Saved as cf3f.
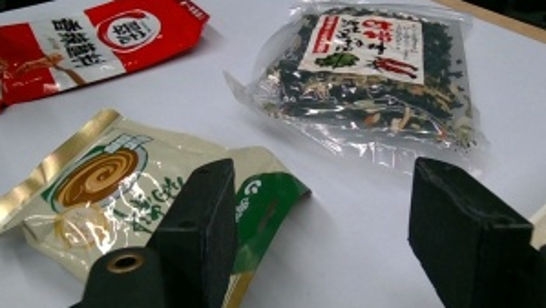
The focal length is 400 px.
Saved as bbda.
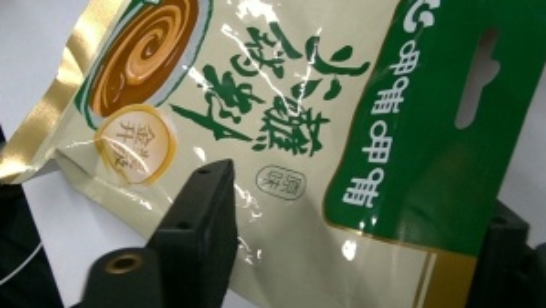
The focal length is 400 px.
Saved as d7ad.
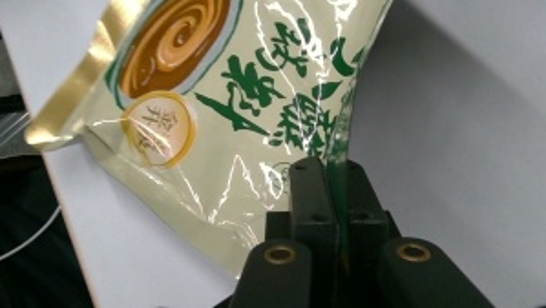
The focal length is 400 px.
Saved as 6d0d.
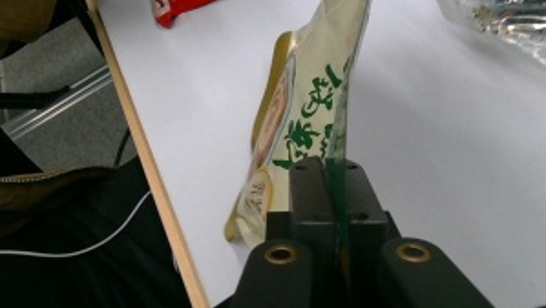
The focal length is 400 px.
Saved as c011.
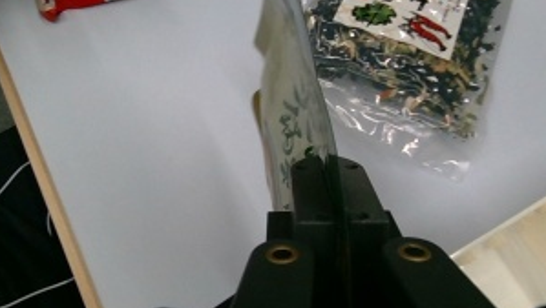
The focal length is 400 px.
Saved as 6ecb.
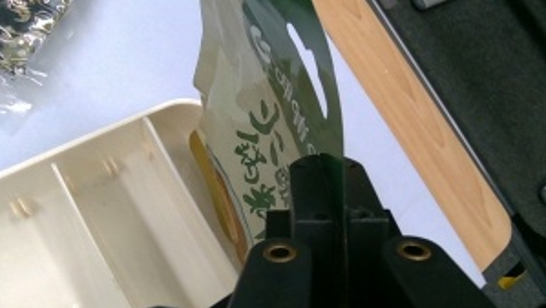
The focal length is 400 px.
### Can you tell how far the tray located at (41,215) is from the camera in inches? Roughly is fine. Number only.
9

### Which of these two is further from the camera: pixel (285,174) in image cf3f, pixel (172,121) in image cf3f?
pixel (172,121) in image cf3f

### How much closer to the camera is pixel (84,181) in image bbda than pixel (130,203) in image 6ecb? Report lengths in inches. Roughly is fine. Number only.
4

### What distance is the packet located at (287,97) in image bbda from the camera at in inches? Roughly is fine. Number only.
5

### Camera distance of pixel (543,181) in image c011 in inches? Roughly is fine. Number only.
12

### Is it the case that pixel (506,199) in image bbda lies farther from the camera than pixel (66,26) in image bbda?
No.

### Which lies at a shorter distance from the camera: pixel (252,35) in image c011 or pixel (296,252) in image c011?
pixel (296,252) in image c011

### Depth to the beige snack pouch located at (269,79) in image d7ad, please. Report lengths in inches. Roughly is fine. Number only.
5

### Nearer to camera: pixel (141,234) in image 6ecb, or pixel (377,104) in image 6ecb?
pixel (141,234) in image 6ecb

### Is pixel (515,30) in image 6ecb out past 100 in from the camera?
No.

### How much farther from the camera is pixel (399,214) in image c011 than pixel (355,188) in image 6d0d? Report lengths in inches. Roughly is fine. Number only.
8

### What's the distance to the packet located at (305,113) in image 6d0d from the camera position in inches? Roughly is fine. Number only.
5

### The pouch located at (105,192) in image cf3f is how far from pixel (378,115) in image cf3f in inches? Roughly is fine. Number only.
7

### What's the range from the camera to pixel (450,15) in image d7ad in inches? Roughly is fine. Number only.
5

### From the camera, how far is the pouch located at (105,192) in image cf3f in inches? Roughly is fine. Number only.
9

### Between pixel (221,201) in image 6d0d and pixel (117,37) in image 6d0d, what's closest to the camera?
pixel (221,201) in image 6d0d

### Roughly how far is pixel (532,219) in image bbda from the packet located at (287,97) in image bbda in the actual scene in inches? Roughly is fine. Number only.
3

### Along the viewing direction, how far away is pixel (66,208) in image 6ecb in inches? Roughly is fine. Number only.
9

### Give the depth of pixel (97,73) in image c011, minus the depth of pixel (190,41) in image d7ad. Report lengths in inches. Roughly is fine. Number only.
8

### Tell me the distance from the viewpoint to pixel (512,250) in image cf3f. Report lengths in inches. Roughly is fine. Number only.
3

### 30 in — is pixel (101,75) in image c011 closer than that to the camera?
Yes.

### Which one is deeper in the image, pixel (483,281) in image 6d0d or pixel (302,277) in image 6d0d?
pixel (483,281) in image 6d0d

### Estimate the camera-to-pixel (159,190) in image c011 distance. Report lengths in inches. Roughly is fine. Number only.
12

